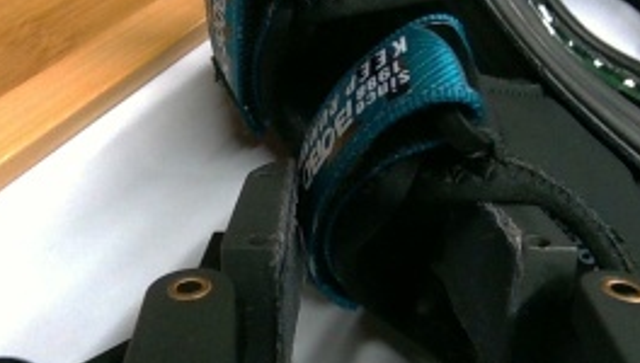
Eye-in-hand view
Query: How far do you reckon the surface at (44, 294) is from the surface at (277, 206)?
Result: 0.087 m.
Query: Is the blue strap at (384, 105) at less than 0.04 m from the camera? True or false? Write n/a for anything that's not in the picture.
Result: False.
